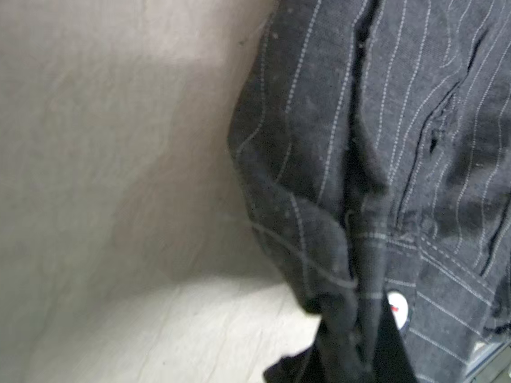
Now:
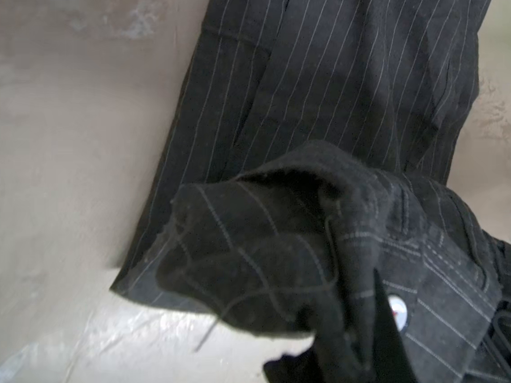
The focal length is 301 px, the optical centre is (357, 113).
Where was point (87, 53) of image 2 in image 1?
out of view
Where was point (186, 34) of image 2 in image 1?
out of view
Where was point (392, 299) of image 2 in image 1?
moved
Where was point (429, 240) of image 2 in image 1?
moved
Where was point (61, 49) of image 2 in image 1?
out of view
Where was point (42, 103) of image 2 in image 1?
out of view
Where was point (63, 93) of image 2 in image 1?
out of view
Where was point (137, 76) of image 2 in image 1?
out of view
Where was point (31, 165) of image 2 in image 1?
out of view
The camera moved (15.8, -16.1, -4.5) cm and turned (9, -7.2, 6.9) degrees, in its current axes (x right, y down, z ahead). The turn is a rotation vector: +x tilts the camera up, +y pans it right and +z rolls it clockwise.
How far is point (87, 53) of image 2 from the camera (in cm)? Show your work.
In image 1: out of view, so can't triangulate
Estimated depth ≈ 15.4 cm
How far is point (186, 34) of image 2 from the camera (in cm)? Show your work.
In image 1: out of view, so can't triangulate
Estimated depth ≈ 17.8 cm
